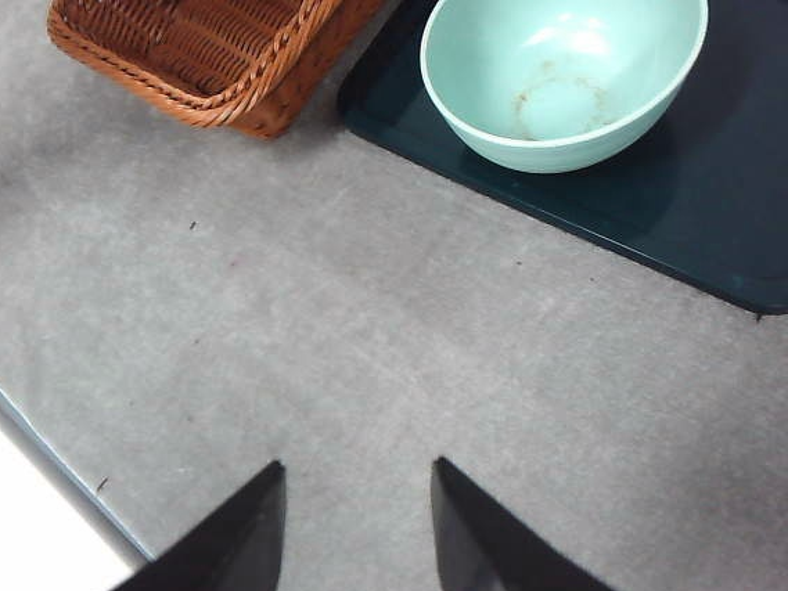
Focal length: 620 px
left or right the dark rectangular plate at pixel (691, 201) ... right
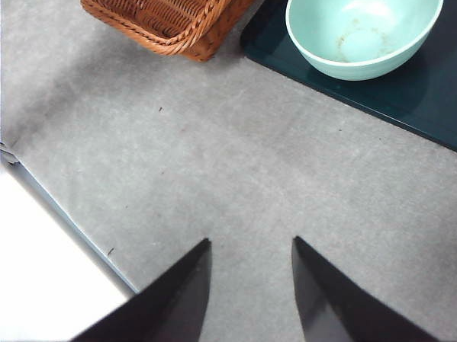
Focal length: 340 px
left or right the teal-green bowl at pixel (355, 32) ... right
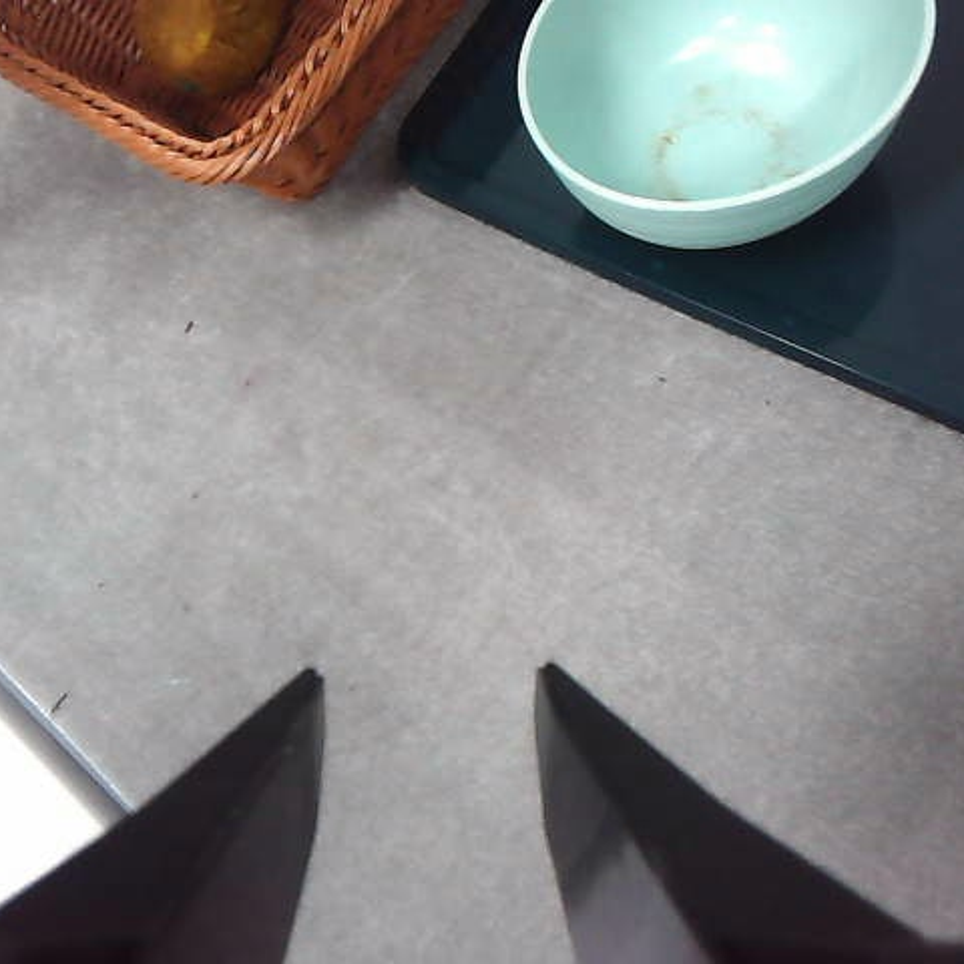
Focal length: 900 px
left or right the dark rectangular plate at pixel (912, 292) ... right
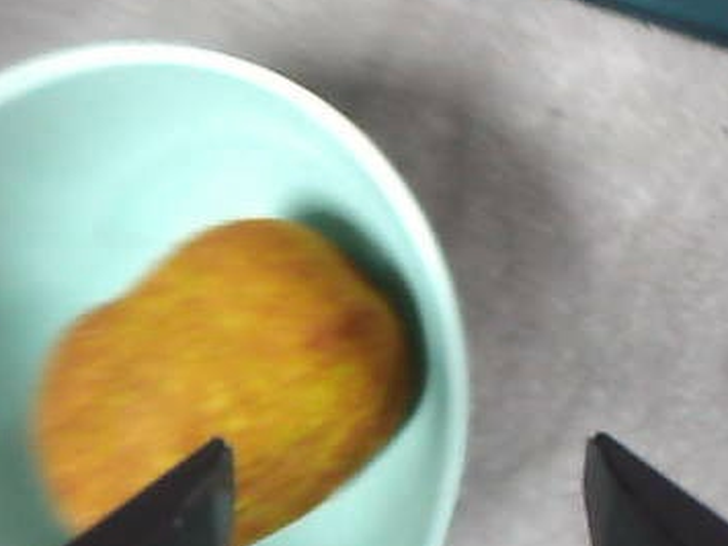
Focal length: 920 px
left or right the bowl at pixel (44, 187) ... left
